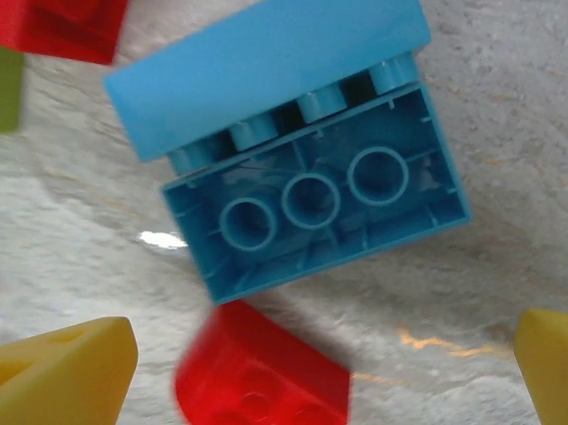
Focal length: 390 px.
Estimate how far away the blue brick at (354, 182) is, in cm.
9.0
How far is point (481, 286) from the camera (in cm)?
11.0
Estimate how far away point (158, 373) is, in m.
0.129
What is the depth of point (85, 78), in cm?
11.1
